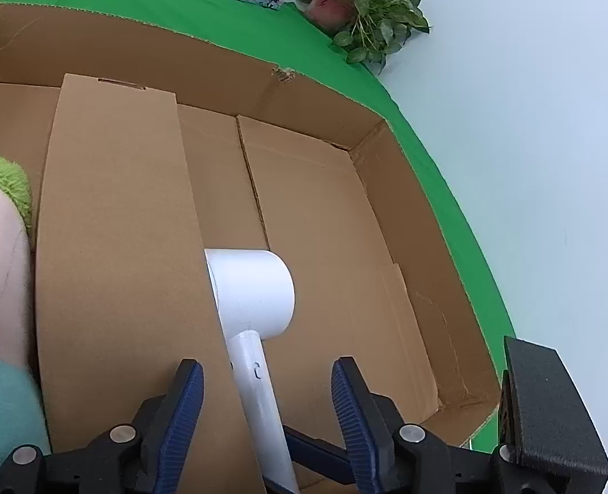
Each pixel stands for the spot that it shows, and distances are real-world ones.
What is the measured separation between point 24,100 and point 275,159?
247 millimetres

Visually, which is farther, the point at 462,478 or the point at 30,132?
the point at 30,132

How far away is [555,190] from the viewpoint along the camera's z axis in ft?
1.995

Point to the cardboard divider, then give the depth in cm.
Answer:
(119, 252), 12.9 cm

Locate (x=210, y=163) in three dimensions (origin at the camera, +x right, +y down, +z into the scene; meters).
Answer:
(-0.080, -0.073, 0.288)

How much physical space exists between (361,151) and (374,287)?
7.57 inches

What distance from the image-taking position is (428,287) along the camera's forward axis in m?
0.360

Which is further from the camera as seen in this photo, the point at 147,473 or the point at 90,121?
the point at 90,121

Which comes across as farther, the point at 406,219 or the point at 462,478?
the point at 406,219

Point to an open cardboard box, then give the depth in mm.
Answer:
(152, 26), 222 mm

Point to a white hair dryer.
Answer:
[255,292]

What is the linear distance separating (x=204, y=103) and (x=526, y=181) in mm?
691

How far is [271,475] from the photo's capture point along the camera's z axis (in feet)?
0.483

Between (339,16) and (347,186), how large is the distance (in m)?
0.736

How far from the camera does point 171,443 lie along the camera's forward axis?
7.3cm

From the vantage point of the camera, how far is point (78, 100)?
152mm

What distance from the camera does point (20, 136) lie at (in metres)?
0.182

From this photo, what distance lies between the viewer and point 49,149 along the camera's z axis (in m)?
0.127

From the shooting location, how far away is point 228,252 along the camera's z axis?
0.598 ft

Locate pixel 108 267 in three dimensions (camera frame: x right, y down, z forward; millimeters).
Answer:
(-78, 7, 123)
